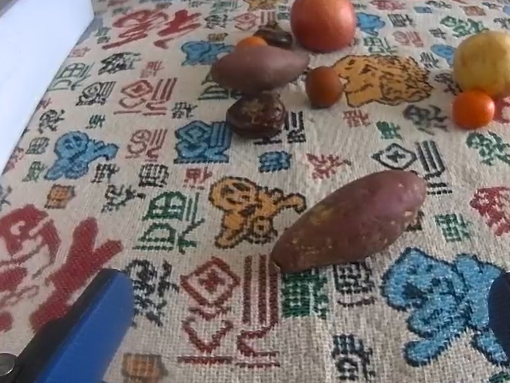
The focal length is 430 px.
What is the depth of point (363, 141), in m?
0.310
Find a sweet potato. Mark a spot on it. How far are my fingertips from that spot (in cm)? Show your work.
Where the fingertips would meet: pixel (307, 263), depth ≈ 13.1 cm
Sweet potato: pixel (362, 216), depth ≈ 21.1 cm
Ahead = object depth − fingertip depth = 21.1 − 13.1 = 8.0 cm
Right of the fingertips ≈ 2.7 cm
Down from the fingertips ≈ -0.2 cm
Distance = √(ahead² + right² + down²) = √(8.0² + 2.7² + (-0.2)²) = 8.4 cm
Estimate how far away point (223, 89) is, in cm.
36.7
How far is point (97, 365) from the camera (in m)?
0.081
